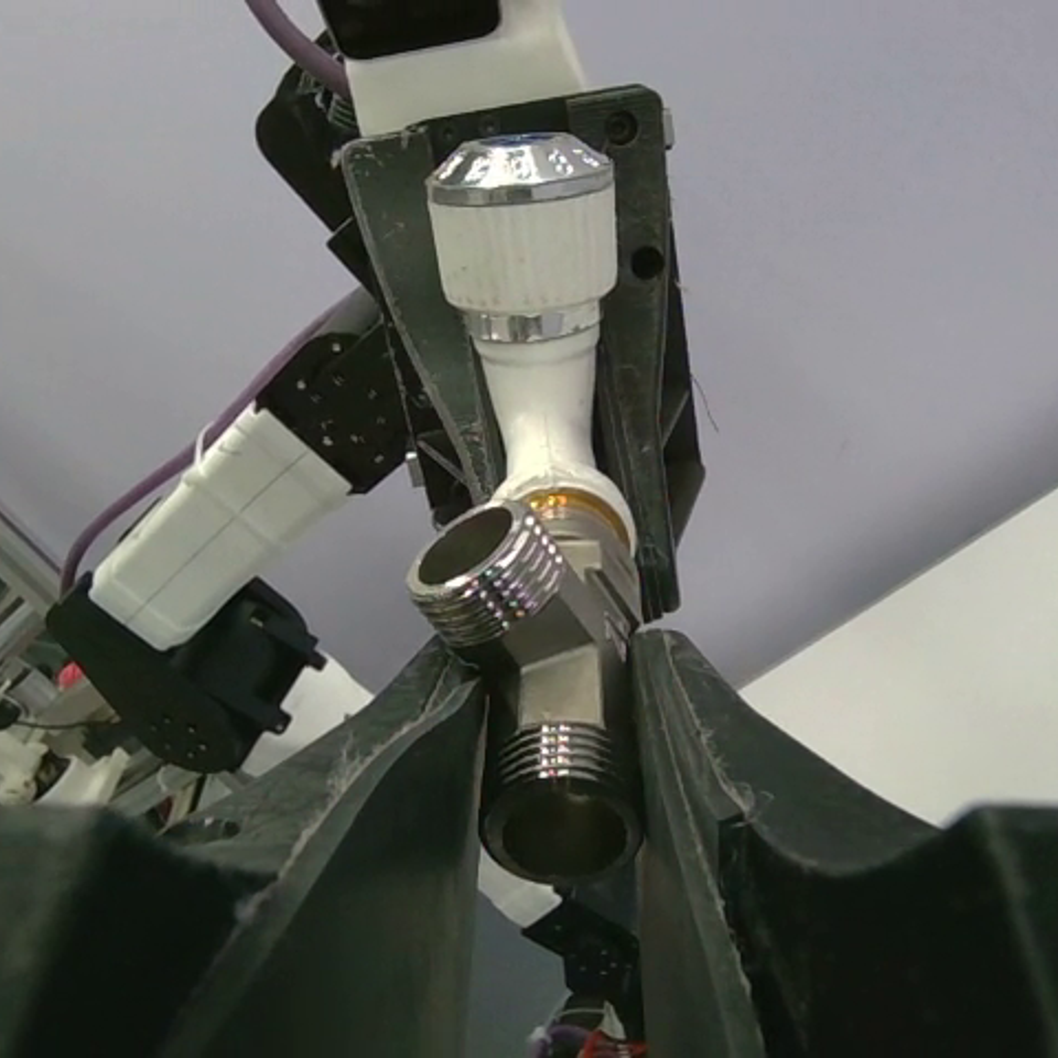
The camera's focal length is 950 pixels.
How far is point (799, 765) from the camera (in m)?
0.088
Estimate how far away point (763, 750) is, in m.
0.091
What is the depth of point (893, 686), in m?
0.741
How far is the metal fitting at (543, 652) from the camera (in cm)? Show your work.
Real size: about 5.2 cm
Edge pixels: (498, 500), (608, 870)
Size in pixels = sqrt((608 - 498)^2 + (870 - 500)^2) = 386 px
Depth = focal length * real size / size in pixels = 950 * 5.2 / 386 = 12.8 cm
